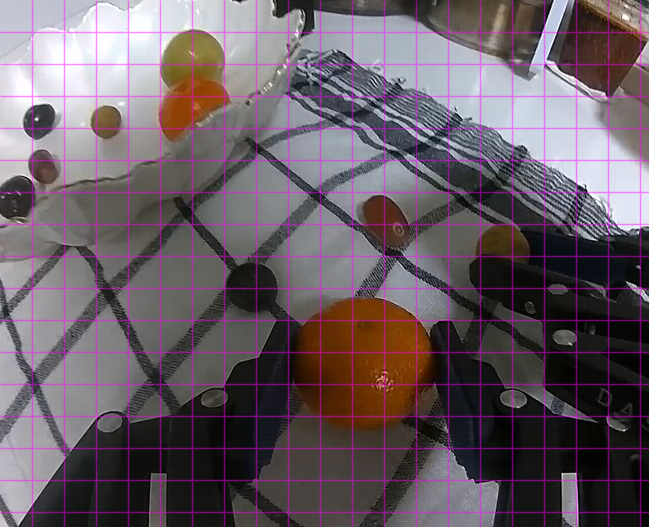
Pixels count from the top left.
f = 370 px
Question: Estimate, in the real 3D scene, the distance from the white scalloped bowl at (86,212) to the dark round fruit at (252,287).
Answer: 75 mm

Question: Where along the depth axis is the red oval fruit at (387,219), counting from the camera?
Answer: 175 mm

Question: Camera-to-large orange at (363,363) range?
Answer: 100 mm

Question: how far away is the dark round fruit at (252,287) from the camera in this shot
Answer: 152 mm

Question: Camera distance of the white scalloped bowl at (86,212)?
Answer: 118 mm

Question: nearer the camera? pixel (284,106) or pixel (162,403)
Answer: pixel (162,403)

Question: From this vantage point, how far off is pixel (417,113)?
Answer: 246 mm

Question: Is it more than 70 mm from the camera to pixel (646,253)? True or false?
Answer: true

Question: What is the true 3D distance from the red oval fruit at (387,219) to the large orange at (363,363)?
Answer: 92 mm

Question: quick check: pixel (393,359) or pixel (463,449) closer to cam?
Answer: pixel (463,449)

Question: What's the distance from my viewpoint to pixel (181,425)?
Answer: 72 mm

